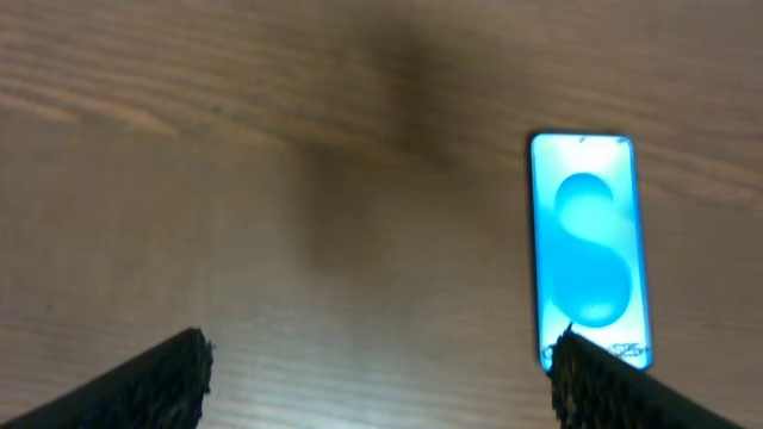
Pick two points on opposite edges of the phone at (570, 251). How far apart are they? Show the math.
Actual size ≈ 7.6 cm
Opposite edges: (532, 254), (642, 247)
Apparent size = √((642 - 532)² + (254 - 247)²) = 110 px
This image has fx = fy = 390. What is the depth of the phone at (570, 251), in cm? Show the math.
Distance from the camera = focal length × actual size / apparent size = 390 × 7.6 / 110 = 26.9 cm
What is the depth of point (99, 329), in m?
0.225
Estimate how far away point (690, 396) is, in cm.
25.4
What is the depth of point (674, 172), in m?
0.276
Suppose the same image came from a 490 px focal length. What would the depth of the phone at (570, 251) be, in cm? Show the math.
Distance from the camera = focal length × actual size / apparent size = 490 × 7.6 / 110 = 33.9 cm
